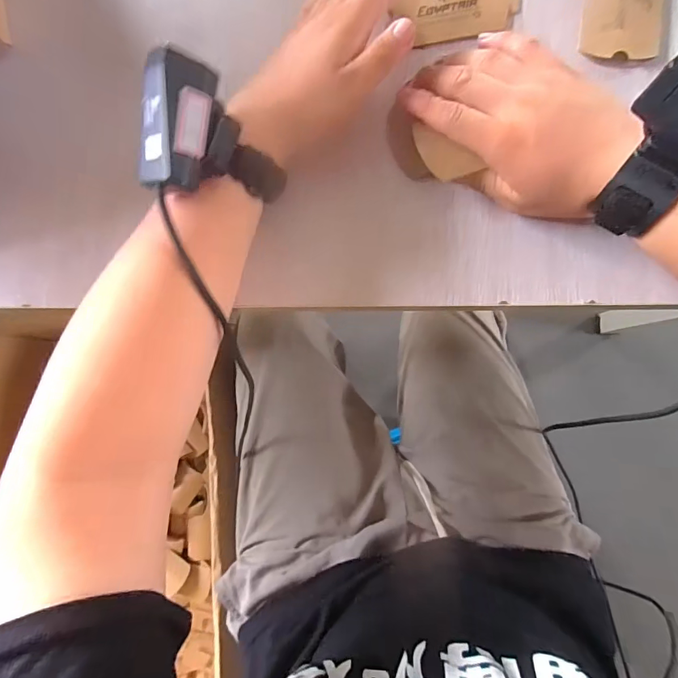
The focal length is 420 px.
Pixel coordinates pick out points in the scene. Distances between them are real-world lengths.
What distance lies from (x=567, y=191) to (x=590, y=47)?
0.138 meters

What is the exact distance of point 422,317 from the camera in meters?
0.560

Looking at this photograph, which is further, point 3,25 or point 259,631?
point 259,631

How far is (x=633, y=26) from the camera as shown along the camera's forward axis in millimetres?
301

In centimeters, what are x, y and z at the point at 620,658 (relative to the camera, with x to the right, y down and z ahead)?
(36.4, 41.3, 53.4)

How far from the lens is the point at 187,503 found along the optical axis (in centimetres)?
74.5

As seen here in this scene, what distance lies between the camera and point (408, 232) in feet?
1.024

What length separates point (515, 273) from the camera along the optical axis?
0.999 feet

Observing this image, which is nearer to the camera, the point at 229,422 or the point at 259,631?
the point at 259,631

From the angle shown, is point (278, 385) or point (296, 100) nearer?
point (296, 100)

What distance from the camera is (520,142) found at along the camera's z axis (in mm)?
261

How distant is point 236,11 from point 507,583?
1.887 ft

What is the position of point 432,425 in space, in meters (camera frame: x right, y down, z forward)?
(0.116, 0.107, 0.513)

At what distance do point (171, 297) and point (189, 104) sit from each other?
0.340 feet

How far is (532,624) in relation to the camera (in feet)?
1.243

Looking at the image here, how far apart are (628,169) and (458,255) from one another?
11.3 centimetres

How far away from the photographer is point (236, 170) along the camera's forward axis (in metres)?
0.253

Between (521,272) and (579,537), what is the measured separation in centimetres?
33.2

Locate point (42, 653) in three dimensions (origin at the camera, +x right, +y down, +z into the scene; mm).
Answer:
(-122, 129, 176)

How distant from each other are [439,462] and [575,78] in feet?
1.282

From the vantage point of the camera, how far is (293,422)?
1.633 feet

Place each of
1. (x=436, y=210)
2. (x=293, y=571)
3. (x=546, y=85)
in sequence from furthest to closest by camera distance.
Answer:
(x=293, y=571) → (x=436, y=210) → (x=546, y=85)

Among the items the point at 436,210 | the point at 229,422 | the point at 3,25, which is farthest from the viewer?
the point at 229,422
